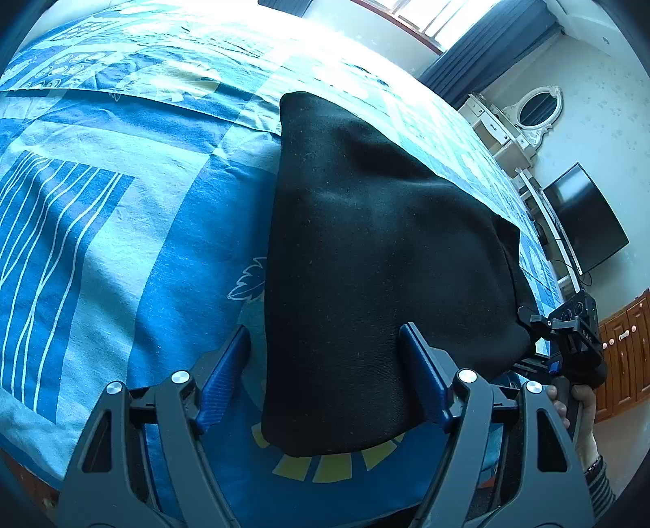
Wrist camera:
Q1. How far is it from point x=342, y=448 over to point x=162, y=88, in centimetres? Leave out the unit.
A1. 32

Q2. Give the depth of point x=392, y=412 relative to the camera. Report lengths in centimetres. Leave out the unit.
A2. 8

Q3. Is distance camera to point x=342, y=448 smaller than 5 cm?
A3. No

